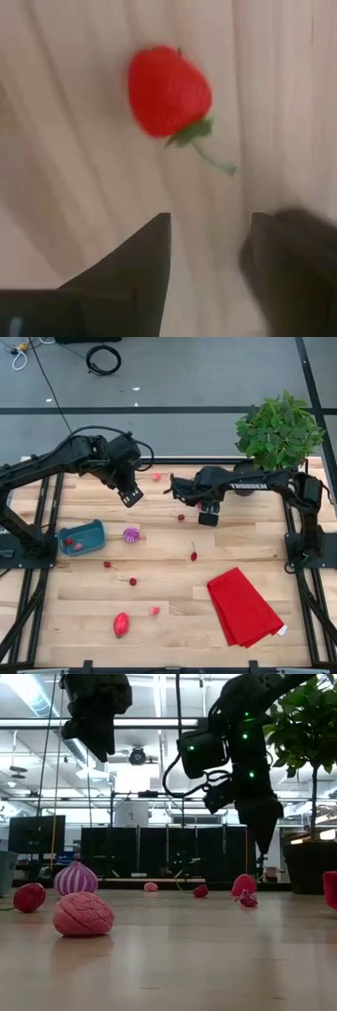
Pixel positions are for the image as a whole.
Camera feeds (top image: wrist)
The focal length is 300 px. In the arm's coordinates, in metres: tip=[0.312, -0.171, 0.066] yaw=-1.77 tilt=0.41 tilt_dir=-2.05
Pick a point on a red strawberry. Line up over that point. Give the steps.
Red strawberry: pixel (168, 92)
Where the gripper would land: (150, 143)
Gap right in the picture ≈ 0.000 m
Gap up in the picture ≈ 0.038 m
Picture right, in the arm's axes = (cos(yaw), sin(yaw)) = (cos(-1.77), sin(-1.77)) = (-0.198, -0.980)
Picture up, in the arm's axes = (-sin(yaw), cos(yaw)) = (0.980, -0.198)
Move = gap right · picture right + gap up · picture up = 0.000 · (-0.198, -0.980) + 0.038 · (0.980, -0.198) = (0.037, -0.008) m
New position = tip + move = (0.312, -0.171) + (0.037, -0.008) = (0.349, -0.179) m
Length of the move = √(0.037² + (-0.008)²) = 0.038 m
Lined up before the move (within 0.02 m)? 0.038 ≥ 0.02, so no
